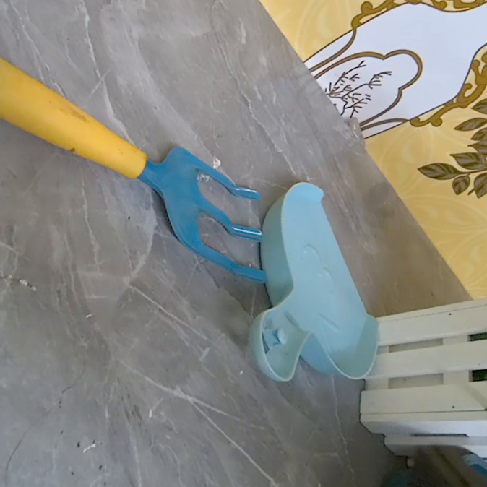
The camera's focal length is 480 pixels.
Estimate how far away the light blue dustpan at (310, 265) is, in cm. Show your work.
Real span: about 14.6 cm
Opposite edges: (308, 183), (314, 367)
Span in the image = sqrt((314 - 308)^2 + (367 - 183)^2) = 184 px
Distance = focal length * real span / span in the image = 480 * 14.6 / 184 = 38.1 cm
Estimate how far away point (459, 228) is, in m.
0.637
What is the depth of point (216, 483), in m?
0.272
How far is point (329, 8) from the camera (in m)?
0.519
